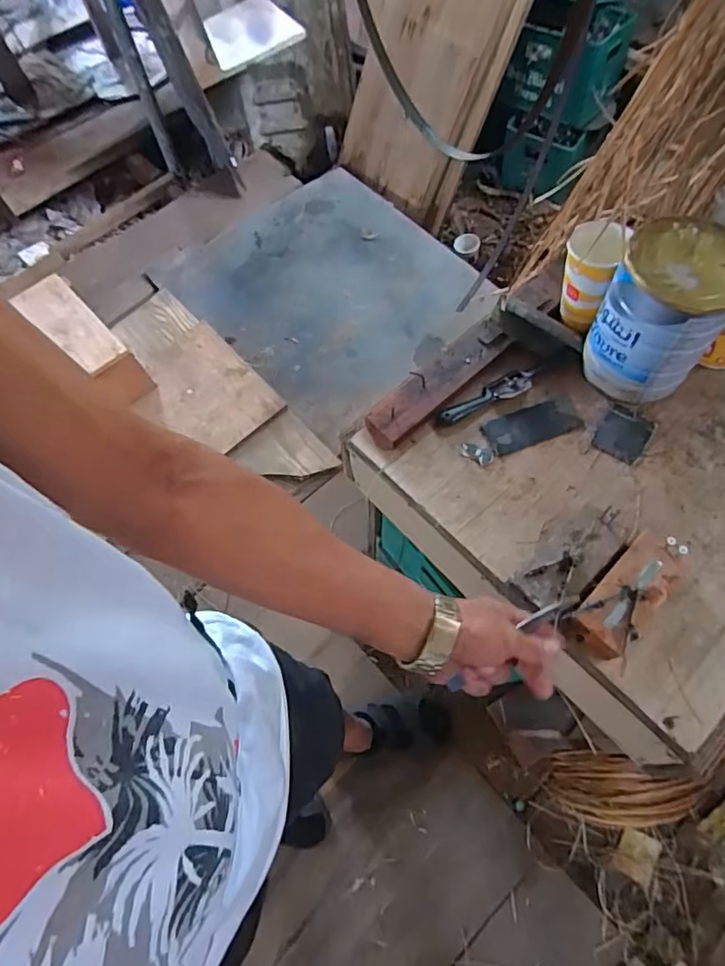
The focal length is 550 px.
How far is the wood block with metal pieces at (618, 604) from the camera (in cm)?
53.0
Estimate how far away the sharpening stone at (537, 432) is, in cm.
64.0
